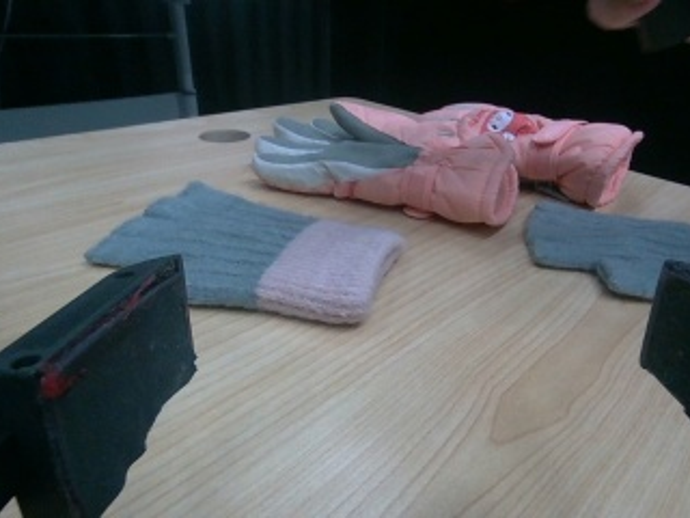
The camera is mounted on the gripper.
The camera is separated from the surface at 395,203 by 12.6 inches.
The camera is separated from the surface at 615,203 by 14.0 inches.
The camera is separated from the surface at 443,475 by 5.8 inches.
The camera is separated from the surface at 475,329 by 8.5 inches.
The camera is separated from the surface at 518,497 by 5.6 inches.
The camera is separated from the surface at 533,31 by 25.2 inches.
